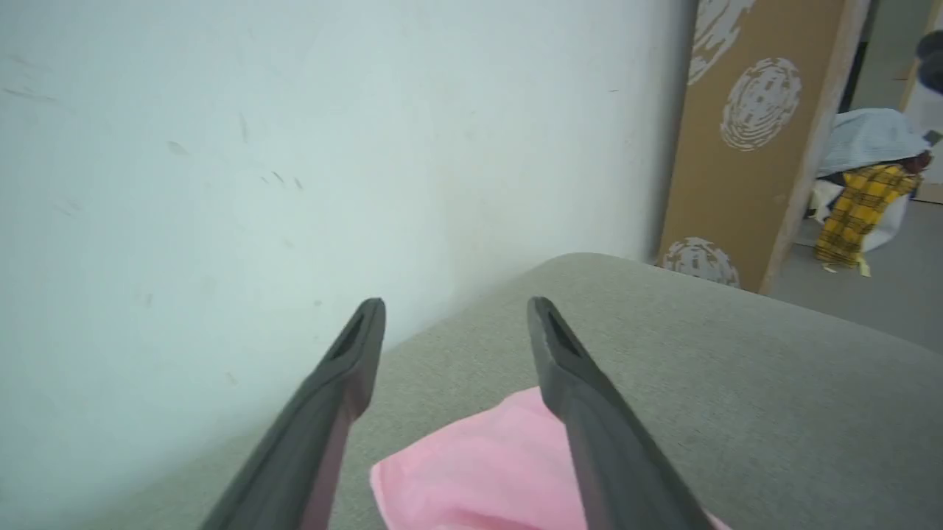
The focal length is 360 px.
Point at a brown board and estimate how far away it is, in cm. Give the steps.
Location: (744, 146)
Opposite edges: (683, 112), (821, 149)
Apparent size = √((821 - 683)² + (149 - 112)²) = 143 px
Real size ≈ 28.5 cm
Distance = focal length · real size / apparent size = 360 · 28.5 / 143 = 71.7 cm
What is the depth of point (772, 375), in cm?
31.5
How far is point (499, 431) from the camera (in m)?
0.275
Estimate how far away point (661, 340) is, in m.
0.365
